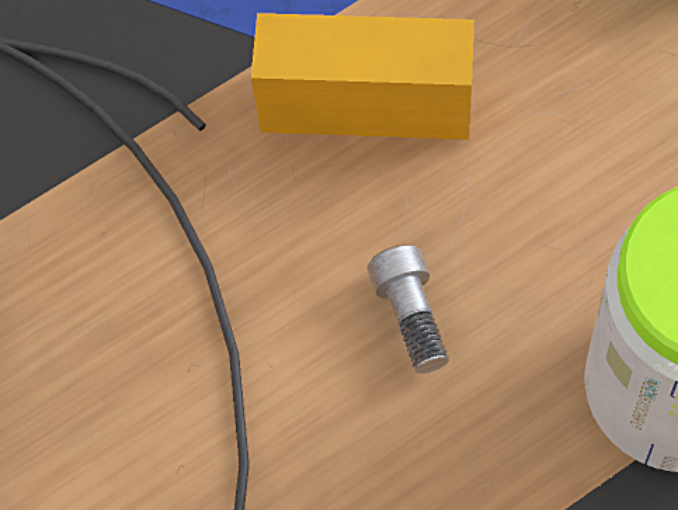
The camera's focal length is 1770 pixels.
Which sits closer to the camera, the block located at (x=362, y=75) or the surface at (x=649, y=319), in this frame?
the surface at (x=649, y=319)

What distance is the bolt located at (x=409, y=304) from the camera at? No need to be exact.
about 75 cm

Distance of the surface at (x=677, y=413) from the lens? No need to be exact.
about 67 cm

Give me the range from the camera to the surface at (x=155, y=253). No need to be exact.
about 79 cm

